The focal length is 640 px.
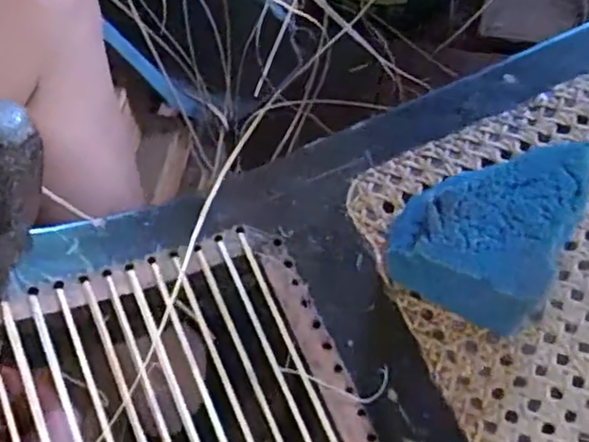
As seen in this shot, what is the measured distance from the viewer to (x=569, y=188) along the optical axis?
30.7 cm

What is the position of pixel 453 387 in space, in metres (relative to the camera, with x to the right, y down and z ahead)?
(0.082, 0.086, 0.330)

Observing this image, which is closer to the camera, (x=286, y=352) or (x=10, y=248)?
(x=10, y=248)

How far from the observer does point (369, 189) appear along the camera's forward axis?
36.6 centimetres

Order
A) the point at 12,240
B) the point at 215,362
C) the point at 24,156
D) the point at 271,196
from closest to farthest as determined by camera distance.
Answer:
the point at 24,156 → the point at 12,240 → the point at 215,362 → the point at 271,196

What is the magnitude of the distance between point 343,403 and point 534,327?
0.108m

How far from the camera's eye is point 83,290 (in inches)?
12.86

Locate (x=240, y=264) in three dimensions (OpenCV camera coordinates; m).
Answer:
(-0.030, 0.024, 0.356)

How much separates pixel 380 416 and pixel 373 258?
83mm

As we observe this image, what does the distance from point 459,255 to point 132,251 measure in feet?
0.558

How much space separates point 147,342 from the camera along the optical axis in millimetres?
324

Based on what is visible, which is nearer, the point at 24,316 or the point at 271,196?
the point at 24,316

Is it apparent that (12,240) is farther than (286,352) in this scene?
No

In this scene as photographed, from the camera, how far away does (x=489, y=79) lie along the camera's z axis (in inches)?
15.14

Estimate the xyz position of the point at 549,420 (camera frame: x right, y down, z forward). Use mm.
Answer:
(128, 100, 322)

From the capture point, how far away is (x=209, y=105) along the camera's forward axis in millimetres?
620

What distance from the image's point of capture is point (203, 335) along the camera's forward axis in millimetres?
337

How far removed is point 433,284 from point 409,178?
74 mm

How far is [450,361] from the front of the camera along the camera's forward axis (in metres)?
0.334

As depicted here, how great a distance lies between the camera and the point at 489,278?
297 millimetres

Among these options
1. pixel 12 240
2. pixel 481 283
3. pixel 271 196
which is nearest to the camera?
pixel 12 240

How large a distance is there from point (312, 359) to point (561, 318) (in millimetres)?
133

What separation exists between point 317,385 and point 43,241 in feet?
0.521
